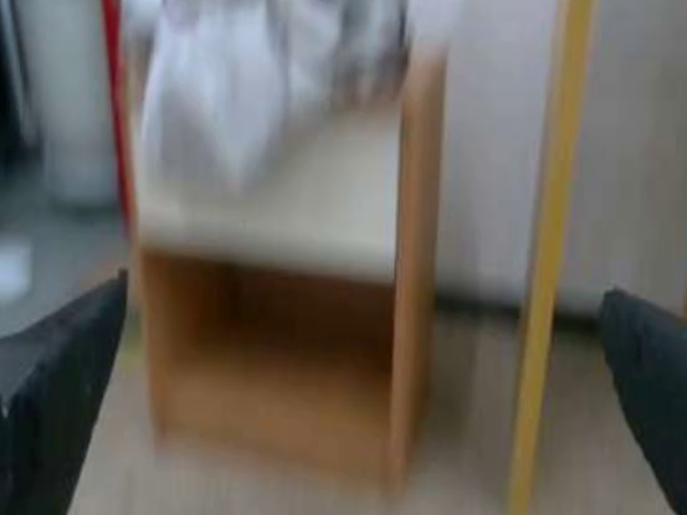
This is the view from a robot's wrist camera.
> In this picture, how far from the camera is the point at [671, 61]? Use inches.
approx. 43.0 in
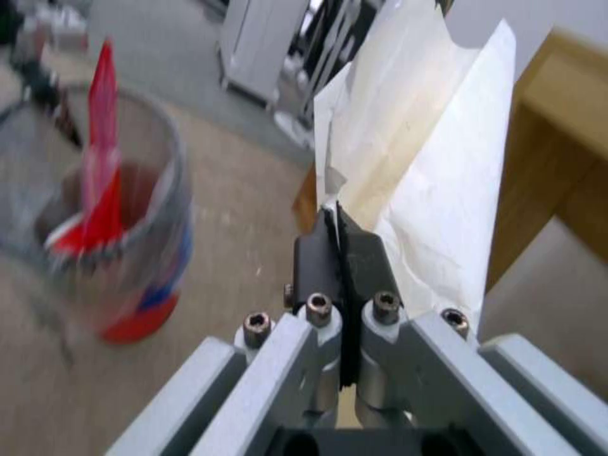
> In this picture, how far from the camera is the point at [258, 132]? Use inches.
approx. 69.0 in
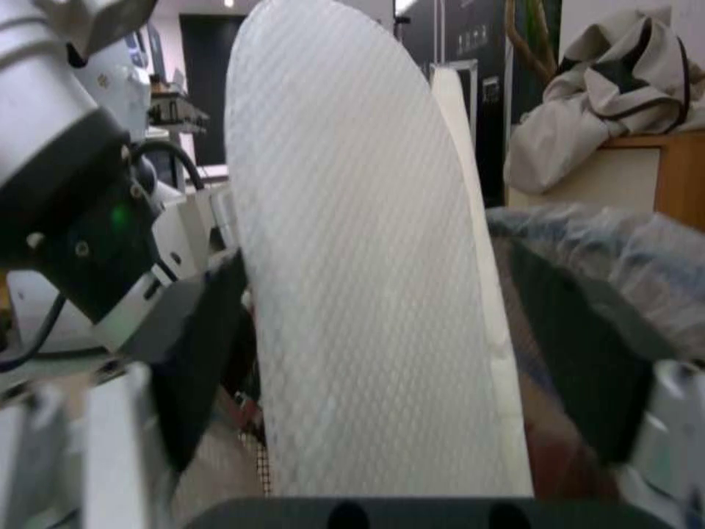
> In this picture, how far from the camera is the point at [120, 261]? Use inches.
approx. 6.0 in
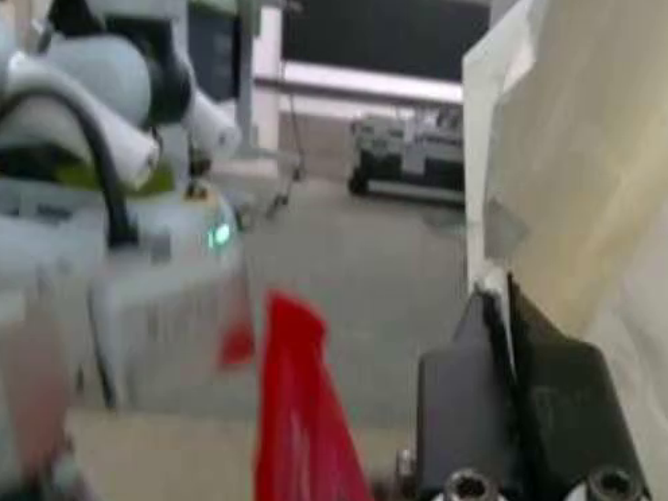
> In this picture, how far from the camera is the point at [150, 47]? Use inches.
approx. 58.8 in
